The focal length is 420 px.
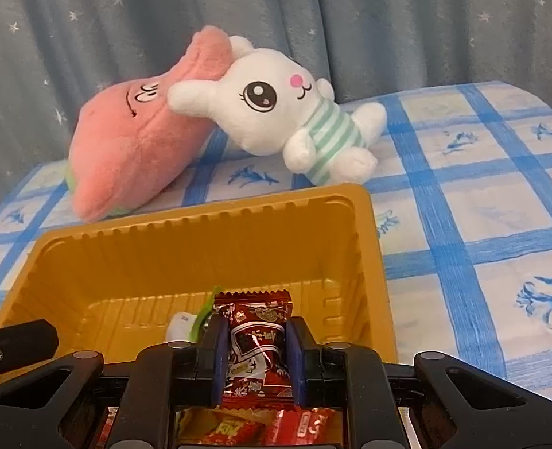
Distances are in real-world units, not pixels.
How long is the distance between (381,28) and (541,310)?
0.425m

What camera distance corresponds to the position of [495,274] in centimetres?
28.2

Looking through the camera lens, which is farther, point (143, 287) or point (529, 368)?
point (143, 287)

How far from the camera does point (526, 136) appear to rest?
40.9 centimetres

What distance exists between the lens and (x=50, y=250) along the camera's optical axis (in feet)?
1.046

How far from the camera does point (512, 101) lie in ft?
1.572

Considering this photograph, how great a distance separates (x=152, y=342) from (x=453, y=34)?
0.576 meters

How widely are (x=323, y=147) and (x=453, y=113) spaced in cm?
22.2

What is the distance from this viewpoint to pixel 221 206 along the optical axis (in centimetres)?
29.6

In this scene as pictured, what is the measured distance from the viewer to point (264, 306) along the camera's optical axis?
144 millimetres

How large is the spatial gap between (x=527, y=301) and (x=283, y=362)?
21.6 cm

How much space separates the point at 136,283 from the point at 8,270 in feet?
0.710

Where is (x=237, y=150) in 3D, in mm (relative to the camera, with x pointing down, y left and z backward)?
(-90, 47, -521)

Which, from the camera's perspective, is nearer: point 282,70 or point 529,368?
point 529,368

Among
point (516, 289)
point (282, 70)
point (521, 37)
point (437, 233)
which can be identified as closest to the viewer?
point (516, 289)

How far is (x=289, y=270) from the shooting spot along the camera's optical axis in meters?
0.310

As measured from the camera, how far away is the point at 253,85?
344 millimetres

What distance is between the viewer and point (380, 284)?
0.718 ft

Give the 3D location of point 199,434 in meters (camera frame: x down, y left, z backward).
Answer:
(0.118, 0.042, -0.219)

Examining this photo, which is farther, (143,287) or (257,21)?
(257,21)

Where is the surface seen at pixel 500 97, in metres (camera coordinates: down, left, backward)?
(-0.165, -0.295, -0.491)

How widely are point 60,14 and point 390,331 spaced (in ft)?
2.084

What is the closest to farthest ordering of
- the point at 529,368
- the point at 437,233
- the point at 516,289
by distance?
the point at 529,368
the point at 516,289
the point at 437,233
